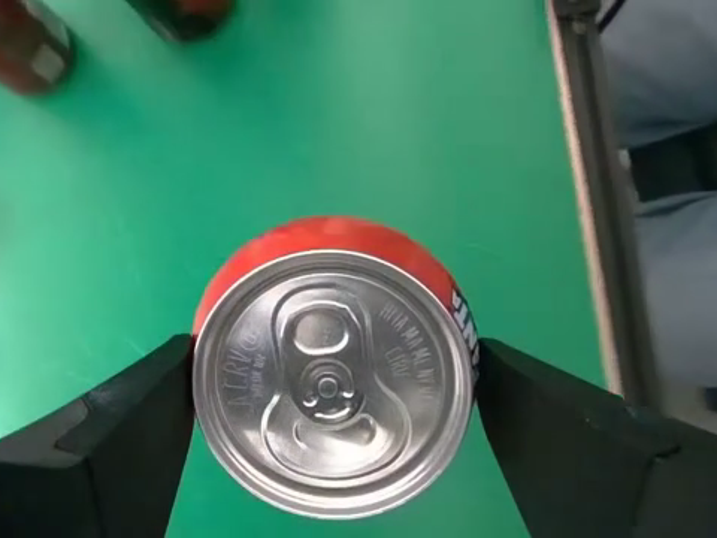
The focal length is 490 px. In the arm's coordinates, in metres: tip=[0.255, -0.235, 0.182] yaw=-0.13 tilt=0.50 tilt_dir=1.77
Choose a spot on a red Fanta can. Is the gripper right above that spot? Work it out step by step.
Red Fanta can: pixel (333, 380)
Where the gripper would land: (337, 357)
Error right in the image ~ 0.001 m
Error up in the image ~ -0.004 m
Image right, in the arm's axes = (cos(yaw), sin(yaw)) = (cos(-0.13), sin(-0.13)) = (0.992, -0.130)
Image up, in the arm's axes = (-sin(yaw), cos(yaw)) = (0.130, 0.992)
Move = error right * image right + error up * image up = 0.001 * (0.992, -0.130) + (-0.004) * (0.130, 0.992) = (0.000, -0.004) m
New position = tip + move = (0.255, -0.235) + (0.000, -0.004) = (0.255, -0.239) m
Distance to move = sqrt(0.000**2 + (-0.004)**2) = 0.004 m
Lined up (within 0.02 m)? 0.004 < 0.02, so yes
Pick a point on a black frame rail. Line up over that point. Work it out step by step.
Black frame rail: pixel (613, 196)
Where the gripper would land: (337, 357)
Error right in the image ~ 0.139 m
Error up in the image ~ 0.081 m
Image right, in the arm's axes = (cos(yaw), sin(yaw)) = (cos(-0.13), sin(-0.13)) = (0.992, -0.130)
Image up, in the arm's axes = (-sin(yaw), cos(yaw)) = (0.130, 0.992)
Move = error right * image right + error up * image up = 0.139 * (0.992, -0.130) + 0.081 * (0.130, 0.992) = (0.148, 0.062) m
New position = tip + move = (0.255, -0.235) + (0.148, 0.062) = (0.403, -0.173) m
Distance to move = sqrt(0.148**2 + 0.062**2) = 0.160 m
Already lined up (within 0.02 m)? 0.160 >= 0.02, so no
